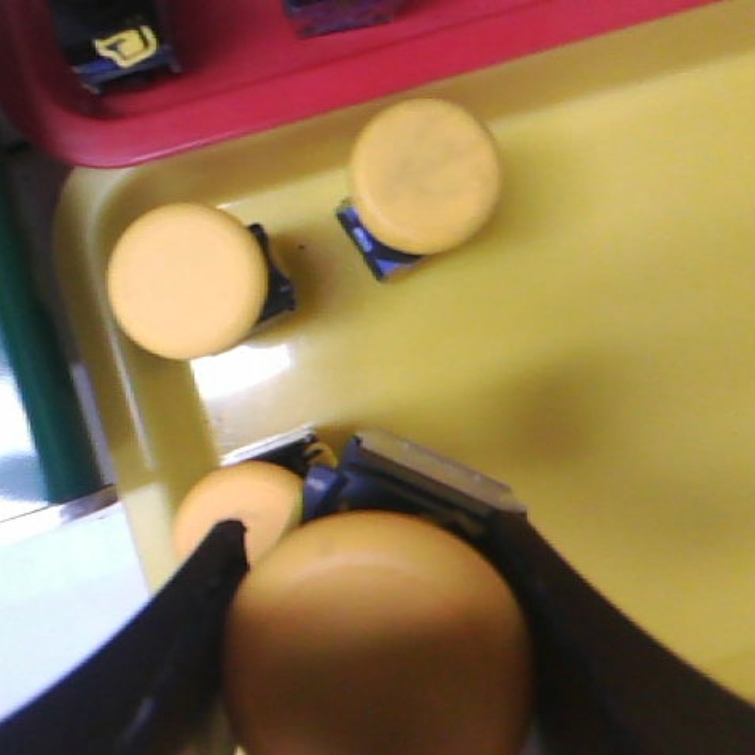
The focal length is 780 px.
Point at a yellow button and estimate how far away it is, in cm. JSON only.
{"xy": [422, 163], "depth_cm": 19.6}
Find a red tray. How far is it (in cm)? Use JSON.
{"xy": [83, 126], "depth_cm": 23.2}
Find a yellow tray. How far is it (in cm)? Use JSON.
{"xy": [645, 349], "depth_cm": 26.8}
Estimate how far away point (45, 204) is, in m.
0.26
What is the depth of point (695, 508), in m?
0.27
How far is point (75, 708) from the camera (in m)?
0.07
